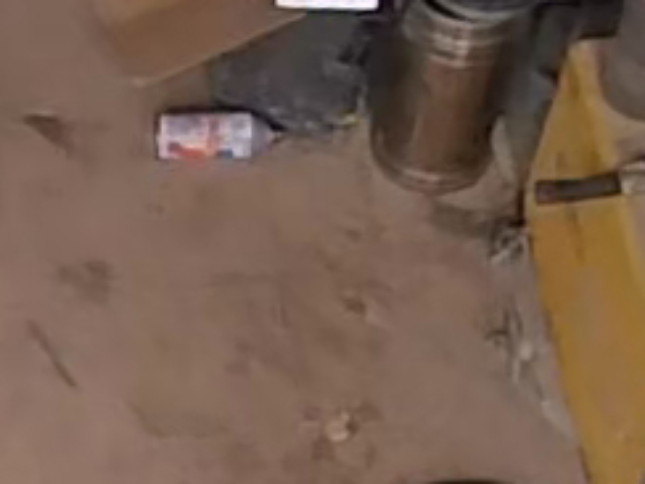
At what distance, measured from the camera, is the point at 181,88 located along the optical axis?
2.024 metres

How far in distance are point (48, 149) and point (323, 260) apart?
0.412 metres

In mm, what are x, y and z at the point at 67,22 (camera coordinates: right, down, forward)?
(-359, -309, 2141)

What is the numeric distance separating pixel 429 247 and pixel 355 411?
262 millimetres

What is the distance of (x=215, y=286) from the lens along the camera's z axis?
186.9 centimetres

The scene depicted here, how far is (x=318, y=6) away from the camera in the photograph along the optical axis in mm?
2002

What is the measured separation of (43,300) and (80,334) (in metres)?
0.073

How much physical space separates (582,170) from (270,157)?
1.414 ft

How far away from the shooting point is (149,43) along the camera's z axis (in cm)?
206.8

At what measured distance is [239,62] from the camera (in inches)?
78.71

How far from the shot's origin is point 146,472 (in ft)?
5.635

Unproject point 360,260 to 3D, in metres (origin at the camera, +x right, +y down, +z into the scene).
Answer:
(0.047, 0.023, 1.901)

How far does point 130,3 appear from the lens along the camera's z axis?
210.8 centimetres

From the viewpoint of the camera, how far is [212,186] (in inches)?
77.46

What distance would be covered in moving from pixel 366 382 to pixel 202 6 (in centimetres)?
58.3

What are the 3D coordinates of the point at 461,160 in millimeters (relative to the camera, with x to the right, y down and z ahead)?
(178, -105, 1988)

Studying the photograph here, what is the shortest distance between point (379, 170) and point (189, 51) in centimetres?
30.0

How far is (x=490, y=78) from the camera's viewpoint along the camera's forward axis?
1.975 metres

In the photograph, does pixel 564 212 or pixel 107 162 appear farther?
pixel 107 162
